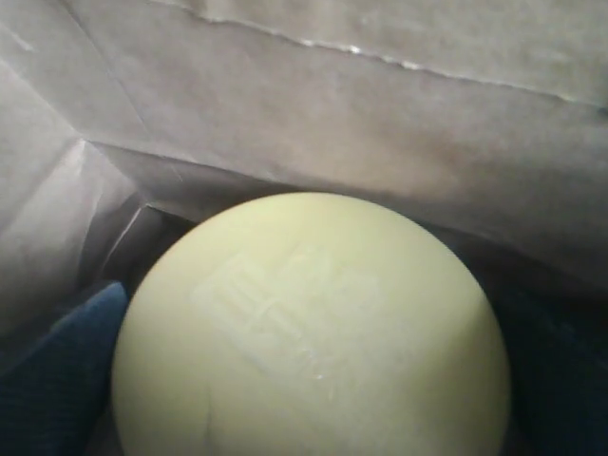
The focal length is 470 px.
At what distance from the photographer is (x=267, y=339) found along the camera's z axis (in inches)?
3.09

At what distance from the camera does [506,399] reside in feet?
0.276

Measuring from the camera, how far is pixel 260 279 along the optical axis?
8.5 cm

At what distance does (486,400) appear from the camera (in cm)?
8.0

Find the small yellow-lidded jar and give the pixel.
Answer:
(309, 333)

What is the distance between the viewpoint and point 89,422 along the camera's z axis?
0.084 meters

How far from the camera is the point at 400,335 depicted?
8.1 cm

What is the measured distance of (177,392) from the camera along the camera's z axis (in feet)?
0.218

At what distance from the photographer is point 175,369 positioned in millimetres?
77
